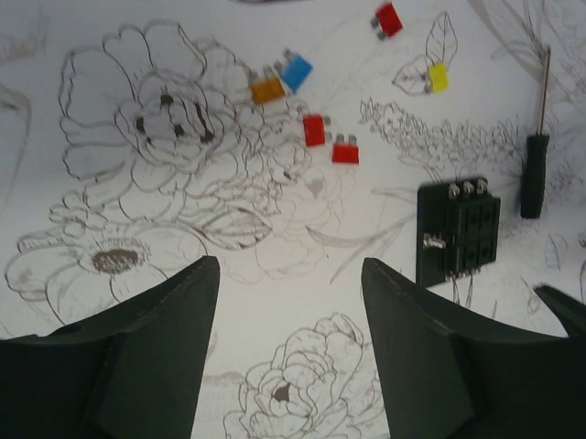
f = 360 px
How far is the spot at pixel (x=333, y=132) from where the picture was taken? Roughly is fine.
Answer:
About 24 cm.
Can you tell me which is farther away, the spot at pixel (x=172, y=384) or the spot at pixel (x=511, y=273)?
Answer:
The spot at pixel (x=511, y=273).
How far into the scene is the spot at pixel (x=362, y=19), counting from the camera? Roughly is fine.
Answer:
About 23 cm.
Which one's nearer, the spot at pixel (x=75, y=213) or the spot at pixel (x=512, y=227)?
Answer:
The spot at pixel (x=75, y=213).
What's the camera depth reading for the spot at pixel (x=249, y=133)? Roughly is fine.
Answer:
About 22 cm.
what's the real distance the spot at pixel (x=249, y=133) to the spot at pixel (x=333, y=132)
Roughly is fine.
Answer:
About 6 cm.
